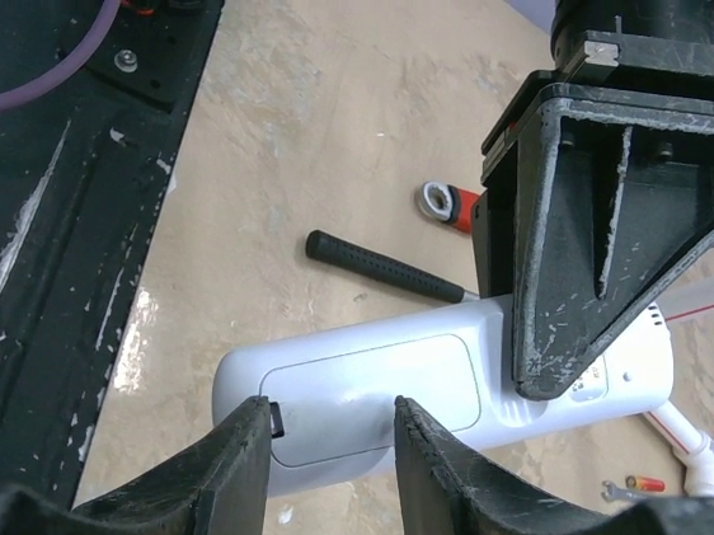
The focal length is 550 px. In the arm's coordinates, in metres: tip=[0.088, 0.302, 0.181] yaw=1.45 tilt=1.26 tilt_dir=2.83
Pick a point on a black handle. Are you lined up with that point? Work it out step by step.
Black handle: at (329, 250)
Where the gripper would land, going straight down: (332, 411)
Error right in the image: about 0.081 m
Error up in the image: about 0.143 m
Image right, in the arm's axes = (cos(yaw), sin(yaw)) = (cos(1.45), sin(1.45)) = (0.121, 0.993)
Image up, in the arm's axes = (-sin(yaw), cos(yaw)) = (-0.993, 0.121)
Move = error right * image right + error up * image up = 0.081 * (0.121, 0.993) + 0.143 * (-0.993, 0.121) = (-0.132, 0.098) m
Target = tip + move = (0.088, 0.302) + (-0.132, 0.098) = (-0.044, 0.400) m
Length of the move = sqrt((-0.132)^2 + 0.098^2) = 0.164 m
Lined up (within 0.02 m)? 0.164 >= 0.02, so no
